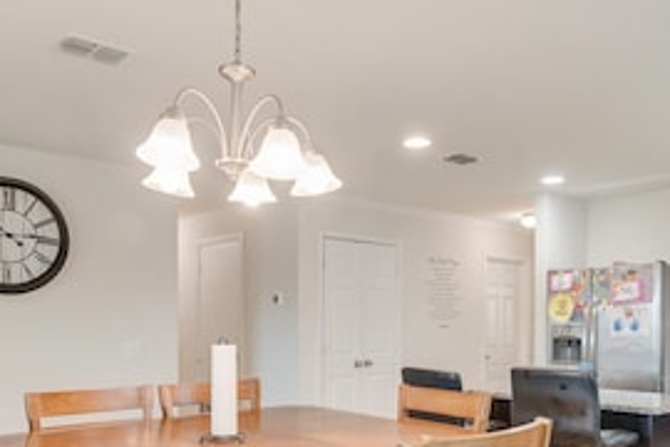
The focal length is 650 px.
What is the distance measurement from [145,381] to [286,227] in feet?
5.46

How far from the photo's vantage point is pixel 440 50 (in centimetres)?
270

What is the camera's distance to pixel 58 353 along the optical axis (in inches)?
158

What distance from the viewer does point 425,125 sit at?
3.63 m

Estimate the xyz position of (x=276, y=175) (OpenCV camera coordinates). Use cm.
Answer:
(-16, -12, 190)

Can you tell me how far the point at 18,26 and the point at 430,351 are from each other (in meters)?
4.46

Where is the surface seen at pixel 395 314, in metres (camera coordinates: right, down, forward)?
(0.54, 0.84, 5.74)

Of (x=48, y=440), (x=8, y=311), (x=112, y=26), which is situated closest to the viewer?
(x=48, y=440)

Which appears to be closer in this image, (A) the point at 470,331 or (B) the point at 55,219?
(B) the point at 55,219

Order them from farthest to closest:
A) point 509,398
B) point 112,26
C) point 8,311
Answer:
point 8,311 → point 509,398 → point 112,26

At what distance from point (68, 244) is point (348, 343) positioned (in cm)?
236

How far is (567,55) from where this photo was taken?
109 inches

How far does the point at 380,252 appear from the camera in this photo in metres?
5.72

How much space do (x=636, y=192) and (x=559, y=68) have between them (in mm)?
3008

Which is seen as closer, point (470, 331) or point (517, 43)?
point (517, 43)

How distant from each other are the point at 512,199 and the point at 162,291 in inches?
119

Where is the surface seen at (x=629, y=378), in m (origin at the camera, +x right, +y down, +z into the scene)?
(2.08, 1.11, 4.48)

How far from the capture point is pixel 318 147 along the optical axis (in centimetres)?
398

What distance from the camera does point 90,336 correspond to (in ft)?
13.6

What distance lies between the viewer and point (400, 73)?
291cm

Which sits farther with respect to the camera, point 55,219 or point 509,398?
point 55,219

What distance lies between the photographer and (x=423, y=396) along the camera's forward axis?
2291 mm

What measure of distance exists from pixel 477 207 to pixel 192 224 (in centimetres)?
271
